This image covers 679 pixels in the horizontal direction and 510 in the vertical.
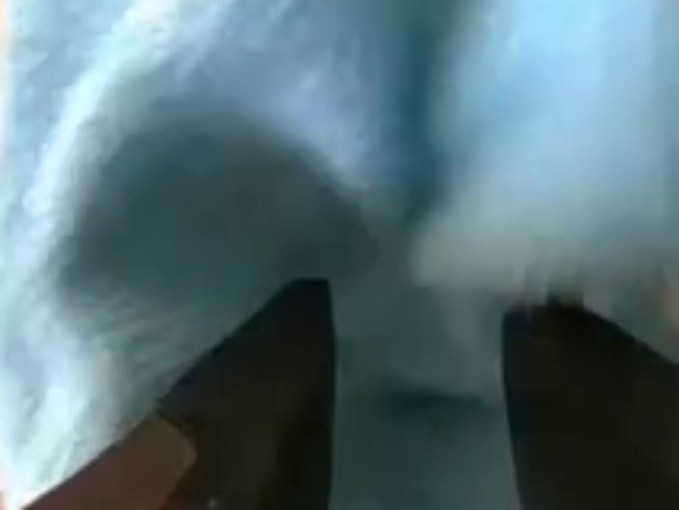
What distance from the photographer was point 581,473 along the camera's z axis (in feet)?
0.27

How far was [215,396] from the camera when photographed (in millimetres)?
78

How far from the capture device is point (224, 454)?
0.07 metres

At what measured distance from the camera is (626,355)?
8.6cm

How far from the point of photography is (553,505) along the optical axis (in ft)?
0.30
